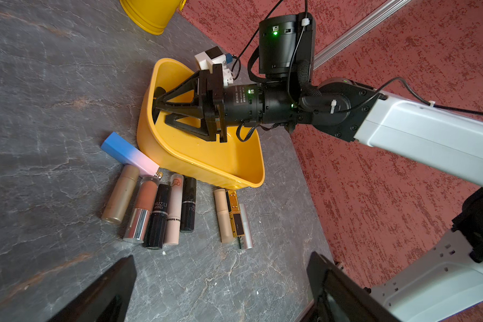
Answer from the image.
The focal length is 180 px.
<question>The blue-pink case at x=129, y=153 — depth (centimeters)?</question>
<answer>It's 23.3 cm away.</answer>
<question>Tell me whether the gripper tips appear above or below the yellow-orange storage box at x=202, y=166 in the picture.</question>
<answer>The gripper tips appear below the yellow-orange storage box at x=202, y=166 in the picture.</answer>
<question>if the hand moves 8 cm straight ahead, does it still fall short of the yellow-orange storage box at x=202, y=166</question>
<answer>yes</answer>
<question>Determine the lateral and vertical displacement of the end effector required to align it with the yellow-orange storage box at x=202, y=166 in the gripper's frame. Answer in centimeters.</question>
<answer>The gripper should go 2.6 cm to the left and 3.3 cm down.</answer>
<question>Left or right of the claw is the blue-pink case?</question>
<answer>The blue-pink case? left.</answer>
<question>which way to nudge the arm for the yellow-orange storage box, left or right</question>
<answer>Left, as far as I can tell.</answer>
